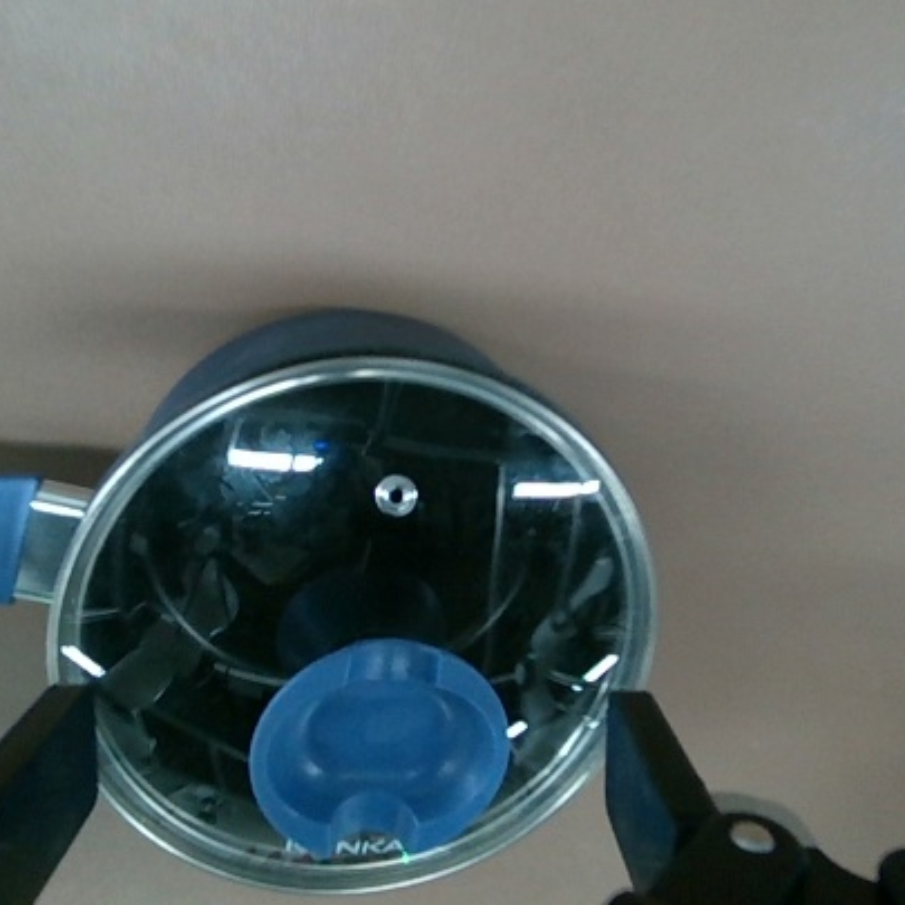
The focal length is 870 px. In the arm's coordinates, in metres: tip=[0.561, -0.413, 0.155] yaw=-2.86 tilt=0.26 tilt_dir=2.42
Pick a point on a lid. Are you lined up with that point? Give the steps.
Lid: at (336, 503)
Spot straight below the gripper: (330, 521)
Offset right in the image: about 0.002 m
Offset up in the image: about 0.005 m
Image right, in the arm's axes = (cos(yaw), sin(yaw)) = (cos(-2.86), sin(-2.86)) = (-0.961, -0.278)
Image up, in the arm's axes = (-sin(yaw), cos(yaw)) = (0.278, -0.961)
Move = offset right * image right + offset up * image up = 0.002 * (-0.961, -0.278) + 0.005 * (0.278, -0.961) = (-0.001, -0.005) m
Target = tip + move = (0.561, -0.413) + (-0.001, -0.005) = (0.560, -0.418) m
Length of the move = sqrt((-0.001)^2 + (-0.005)^2) = 0.005 m
Lined up (within 0.02 m)? 0.005 < 0.02, so yes
